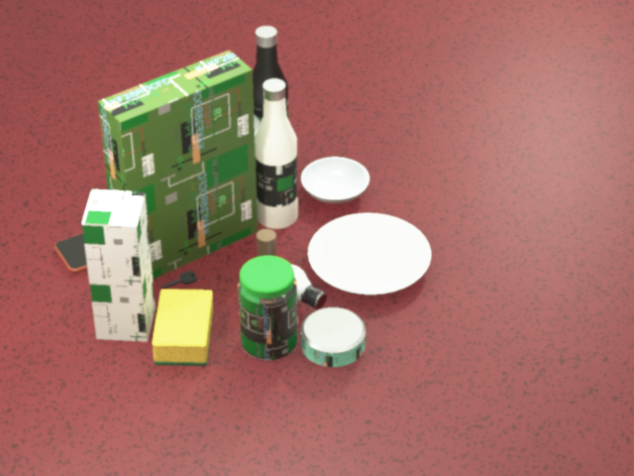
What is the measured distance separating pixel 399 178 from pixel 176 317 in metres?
0.465

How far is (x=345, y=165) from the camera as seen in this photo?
93.80 inches

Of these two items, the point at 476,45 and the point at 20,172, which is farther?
the point at 476,45

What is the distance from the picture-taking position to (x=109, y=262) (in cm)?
203.2

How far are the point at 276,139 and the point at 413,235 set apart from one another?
242 mm

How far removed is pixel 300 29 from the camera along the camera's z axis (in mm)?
2695

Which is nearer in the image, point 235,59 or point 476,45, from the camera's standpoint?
point 235,59

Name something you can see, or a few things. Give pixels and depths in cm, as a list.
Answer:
- box (186,157): 212.3 cm
- bowl (335,179): 237.7 cm

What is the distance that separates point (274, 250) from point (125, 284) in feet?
0.770

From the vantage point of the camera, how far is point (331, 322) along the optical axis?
2.097m

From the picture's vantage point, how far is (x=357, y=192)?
2.320 meters

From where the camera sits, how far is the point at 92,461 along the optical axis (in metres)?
1.961

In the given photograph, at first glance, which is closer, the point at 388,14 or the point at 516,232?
the point at 516,232

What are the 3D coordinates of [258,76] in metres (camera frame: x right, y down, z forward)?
(-0.085, -0.233, 2.301)

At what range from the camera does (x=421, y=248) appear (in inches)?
88.20

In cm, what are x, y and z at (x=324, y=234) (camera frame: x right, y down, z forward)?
(1.1, -0.5, 226.3)

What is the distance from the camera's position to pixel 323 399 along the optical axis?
204.1 cm

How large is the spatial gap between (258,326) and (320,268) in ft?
0.634
